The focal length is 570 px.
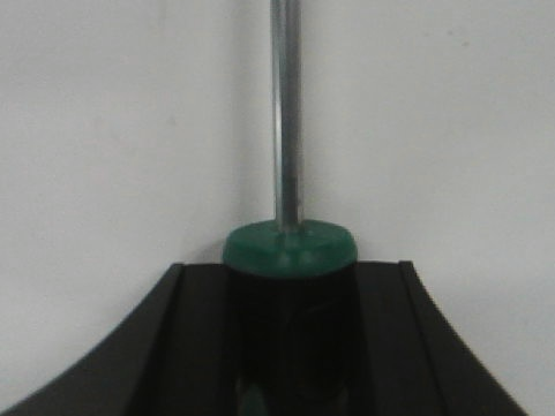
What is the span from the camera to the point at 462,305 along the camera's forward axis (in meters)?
0.141

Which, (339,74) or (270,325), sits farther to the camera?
(339,74)

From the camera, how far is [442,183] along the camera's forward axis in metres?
0.132

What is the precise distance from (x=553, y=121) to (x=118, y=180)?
3.87 inches

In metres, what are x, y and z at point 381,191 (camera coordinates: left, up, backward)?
(-0.024, 0.004, -0.133)

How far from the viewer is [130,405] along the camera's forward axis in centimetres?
6.9

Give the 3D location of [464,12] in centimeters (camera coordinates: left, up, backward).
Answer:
(-4.2, 4.4, -12.5)

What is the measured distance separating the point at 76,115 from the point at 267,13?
0.048 meters

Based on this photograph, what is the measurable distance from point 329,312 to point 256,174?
0.134ft

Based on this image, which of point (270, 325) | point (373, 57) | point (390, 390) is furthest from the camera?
point (373, 57)

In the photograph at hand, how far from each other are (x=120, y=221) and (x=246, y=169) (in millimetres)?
31

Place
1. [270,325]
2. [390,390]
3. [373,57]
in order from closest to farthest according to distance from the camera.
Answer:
1. [390,390]
2. [270,325]
3. [373,57]

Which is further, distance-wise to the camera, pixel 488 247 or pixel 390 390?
pixel 488 247

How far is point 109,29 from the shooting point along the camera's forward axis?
12.2cm

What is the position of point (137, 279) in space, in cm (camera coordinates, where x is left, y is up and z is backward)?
(3.3, -1.7, -13.8)

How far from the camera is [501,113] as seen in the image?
127mm

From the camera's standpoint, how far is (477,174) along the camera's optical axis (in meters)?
0.130

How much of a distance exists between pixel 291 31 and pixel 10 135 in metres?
0.067

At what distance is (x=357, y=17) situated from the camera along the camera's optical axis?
0.403 ft

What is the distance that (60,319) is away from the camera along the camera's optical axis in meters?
0.138

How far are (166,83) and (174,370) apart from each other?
0.068 metres

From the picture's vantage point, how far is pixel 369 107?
0.418ft
